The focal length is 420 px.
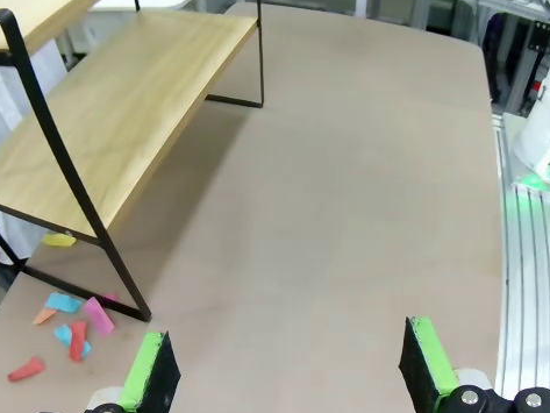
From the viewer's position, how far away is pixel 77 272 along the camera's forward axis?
48.9cm

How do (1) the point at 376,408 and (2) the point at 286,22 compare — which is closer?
(1) the point at 376,408

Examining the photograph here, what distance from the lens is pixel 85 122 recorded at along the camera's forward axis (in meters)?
0.421

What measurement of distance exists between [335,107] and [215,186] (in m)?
0.253

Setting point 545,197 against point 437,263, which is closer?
point 437,263

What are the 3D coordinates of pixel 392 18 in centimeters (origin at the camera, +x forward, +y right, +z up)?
(292.7, 90.5, 143.5)

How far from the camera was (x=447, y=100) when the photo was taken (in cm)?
70.6

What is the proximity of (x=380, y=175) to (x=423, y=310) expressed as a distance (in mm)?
210

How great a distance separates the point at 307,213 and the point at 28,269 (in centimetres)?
37.4

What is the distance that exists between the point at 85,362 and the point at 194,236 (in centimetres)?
20.5

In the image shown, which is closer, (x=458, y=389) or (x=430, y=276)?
(x=458, y=389)

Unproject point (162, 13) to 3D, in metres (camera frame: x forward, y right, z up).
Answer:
(0.587, -0.171, 0.297)

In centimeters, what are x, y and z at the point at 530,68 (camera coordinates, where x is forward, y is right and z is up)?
(165.4, 120.2, 64.6)

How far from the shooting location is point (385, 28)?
880 millimetres

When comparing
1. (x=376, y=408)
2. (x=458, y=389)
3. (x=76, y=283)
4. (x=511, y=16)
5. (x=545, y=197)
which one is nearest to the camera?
(x=458, y=389)

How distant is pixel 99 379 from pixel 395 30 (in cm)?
88.3

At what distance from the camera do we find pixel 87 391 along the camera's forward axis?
39.1 centimetres

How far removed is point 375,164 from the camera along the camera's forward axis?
59.9 centimetres

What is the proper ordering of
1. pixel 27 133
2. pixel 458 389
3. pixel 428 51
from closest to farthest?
1. pixel 458 389
2. pixel 27 133
3. pixel 428 51

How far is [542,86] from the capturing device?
701 mm

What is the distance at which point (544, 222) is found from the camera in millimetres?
708

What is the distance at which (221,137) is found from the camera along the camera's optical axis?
64.0 cm

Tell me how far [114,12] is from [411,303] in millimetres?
1124
